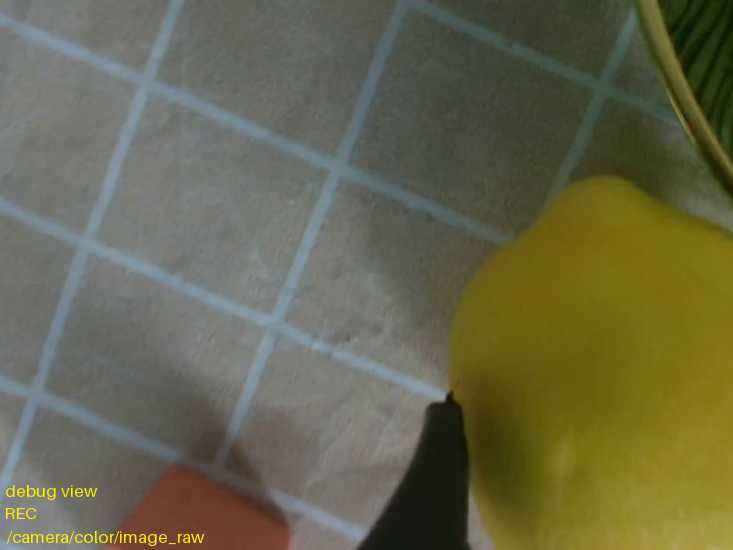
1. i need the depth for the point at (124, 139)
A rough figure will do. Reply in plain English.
Roughly 7 inches.
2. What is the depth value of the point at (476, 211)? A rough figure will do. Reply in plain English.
Approximately 7 inches.
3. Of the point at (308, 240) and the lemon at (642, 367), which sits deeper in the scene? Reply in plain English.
The point at (308, 240), by depth.
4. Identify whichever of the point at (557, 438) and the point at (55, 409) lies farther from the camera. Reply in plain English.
Farther: the point at (55, 409)
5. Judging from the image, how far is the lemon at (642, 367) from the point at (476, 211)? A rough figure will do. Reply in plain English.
Around 3 inches.
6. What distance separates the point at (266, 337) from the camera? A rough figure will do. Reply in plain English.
It's about 7 inches away.
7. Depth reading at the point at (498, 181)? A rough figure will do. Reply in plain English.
Somewhere near 6 inches.
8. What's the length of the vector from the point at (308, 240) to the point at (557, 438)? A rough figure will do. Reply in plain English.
3 inches
